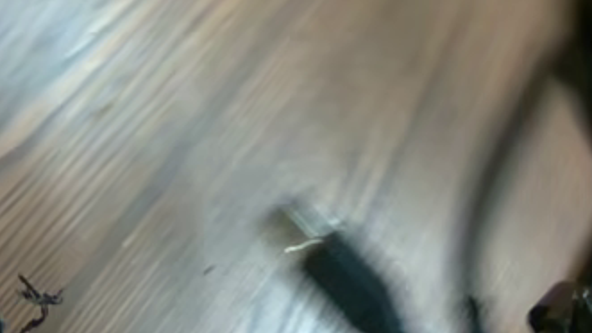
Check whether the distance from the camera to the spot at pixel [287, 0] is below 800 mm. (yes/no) yes
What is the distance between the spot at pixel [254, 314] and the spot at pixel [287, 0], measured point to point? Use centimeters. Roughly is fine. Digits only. 18
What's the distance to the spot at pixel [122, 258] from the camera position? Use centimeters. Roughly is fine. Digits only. 31
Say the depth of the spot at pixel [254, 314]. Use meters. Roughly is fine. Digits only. 0.34
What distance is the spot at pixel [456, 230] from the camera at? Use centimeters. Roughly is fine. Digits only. 39
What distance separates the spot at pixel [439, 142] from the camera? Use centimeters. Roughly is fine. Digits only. 38
